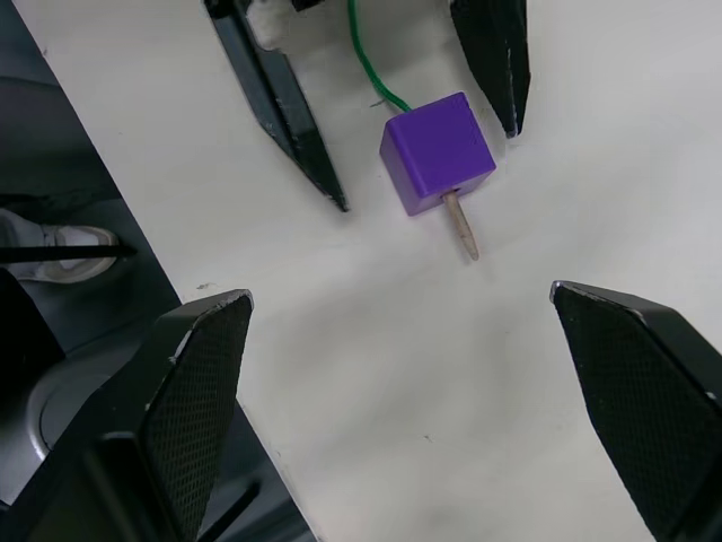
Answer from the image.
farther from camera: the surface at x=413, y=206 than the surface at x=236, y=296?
Yes

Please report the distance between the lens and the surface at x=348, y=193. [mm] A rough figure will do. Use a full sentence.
The camera sees the surface at x=348, y=193 at a depth of 168 millimeters.

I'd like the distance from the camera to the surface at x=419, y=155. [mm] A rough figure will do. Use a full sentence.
The camera is separated from the surface at x=419, y=155 by 143 millimeters.

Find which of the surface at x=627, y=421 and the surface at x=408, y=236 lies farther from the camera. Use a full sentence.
Ranking the surface at x=627, y=421 and the surface at x=408, y=236 by depth, the farther comes out as the surface at x=408, y=236.

